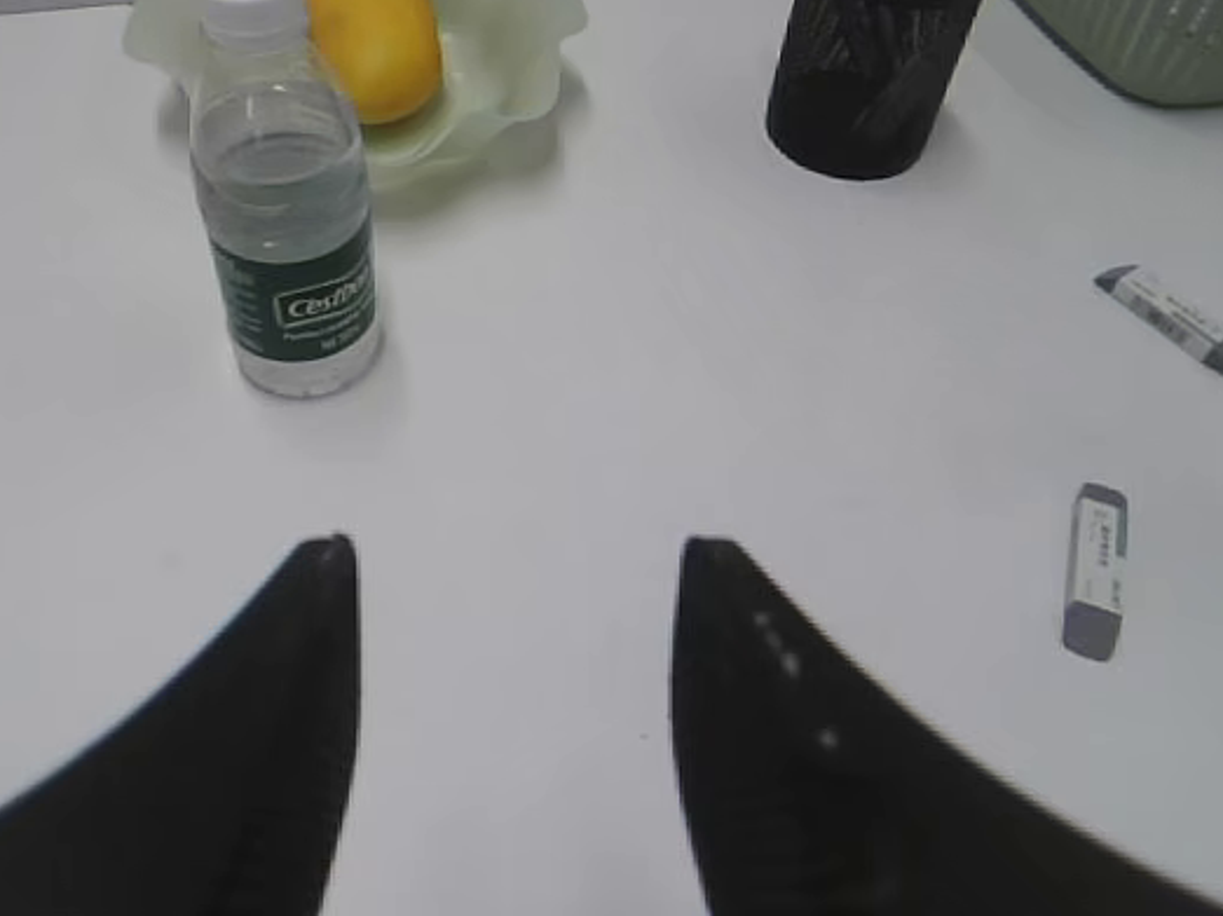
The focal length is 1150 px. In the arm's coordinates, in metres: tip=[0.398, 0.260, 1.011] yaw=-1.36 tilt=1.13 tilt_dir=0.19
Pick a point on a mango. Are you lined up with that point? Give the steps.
Mango: at (376, 26)
Where the gripper would land, going straight down: below the picture
Error right in the picture: about -0.046 m
Error up in the picture: about 0.382 m
Picture right, in the arm's axes = (cos(yaw), sin(yaw)) = (cos(-1.36), sin(-1.36)) = (0.209, -0.978)
Picture up, in the arm's axes = (-sin(yaw), cos(yaw)) = (0.978, 0.209)
Move = error right * picture right + error up * picture up = -0.046 * (0.209, -0.978) + 0.382 * (0.978, 0.209) = (0.364, 0.125) m
New position = tip + move = (0.398, 0.260) + (0.364, 0.125) = (0.762, 0.385) m
Distance to move = sqrt(0.364^2 + 0.125^2) = 0.385 m
Lined up (within 0.02 m)? 0.385 >= 0.02, so no
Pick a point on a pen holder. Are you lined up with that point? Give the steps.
Pen holder: at (877, 59)
Where the gripper would land, going straight down: below the picture
Error right in the picture: about 0.164 m
Error up in the picture: about 0.347 m
Picture right, in the arm's axes = (cos(yaw), sin(yaw)) = (cos(-1.36), sin(-1.36)) = (0.209, -0.978)
Picture up, in the arm's axes = (-sin(yaw), cos(yaw)) = (0.978, 0.209)
Move = error right * picture right + error up * picture up = 0.164 * (0.209, -0.978) + 0.347 * (0.978, 0.209) = (0.374, -0.088) m
New position = tip + move = (0.398, 0.260) + (0.374, -0.088) = (0.772, 0.172) m
Distance to move = sqrt(0.374^2 + (-0.088)^2) = 0.384 m
Lined up (within 0.02 m)? 0.384 >= 0.02, so no
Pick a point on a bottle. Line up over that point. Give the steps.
Bottle: at (284, 190)
Where the gripper would land, going straight down: below the picture
Error right in the picture: about -0.059 m
Error up in the picture: about 0.205 m
Picture right, in the arm's axes = (cos(yaw), sin(yaw)) = (cos(-1.36), sin(-1.36)) = (0.209, -0.978)
Picture up, in the arm's axes = (-sin(yaw), cos(yaw)) = (0.978, 0.209)
Move = error right * picture right + error up * picture up = -0.059 * (0.209, -0.978) + 0.205 * (0.978, 0.209) = (0.188, 0.101) m
New position = tip + move = (0.398, 0.260) + (0.188, 0.101) = (0.586, 0.361) m
Distance to move = sqrt(0.188^2 + 0.101^2) = 0.213 m
Lined up to begin with (within 0.02 m)? 0.213 >= 0.02, so no
